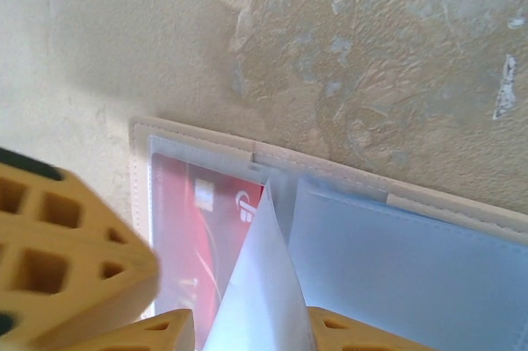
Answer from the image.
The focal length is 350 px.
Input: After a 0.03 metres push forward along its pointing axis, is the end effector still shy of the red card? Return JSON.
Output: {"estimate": true}
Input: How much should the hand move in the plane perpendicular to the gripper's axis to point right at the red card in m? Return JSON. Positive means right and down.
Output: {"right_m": -0.017, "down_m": -0.008}
